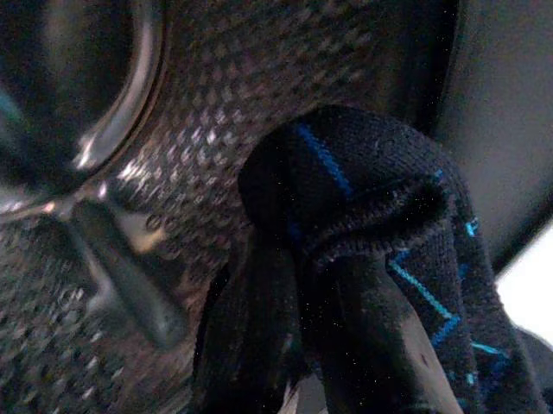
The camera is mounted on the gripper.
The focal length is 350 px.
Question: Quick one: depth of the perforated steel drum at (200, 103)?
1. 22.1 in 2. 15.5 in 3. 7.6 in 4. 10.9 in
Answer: 2

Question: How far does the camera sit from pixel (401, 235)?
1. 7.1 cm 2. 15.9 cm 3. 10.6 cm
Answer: 1

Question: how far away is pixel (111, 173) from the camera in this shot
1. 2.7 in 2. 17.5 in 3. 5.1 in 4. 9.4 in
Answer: 2

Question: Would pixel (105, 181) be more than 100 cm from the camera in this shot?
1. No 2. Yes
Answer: 1

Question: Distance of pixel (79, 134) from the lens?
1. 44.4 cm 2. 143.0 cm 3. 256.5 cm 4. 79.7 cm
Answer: 1

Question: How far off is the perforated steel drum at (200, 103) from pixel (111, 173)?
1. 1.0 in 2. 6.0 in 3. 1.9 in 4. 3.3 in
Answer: 2

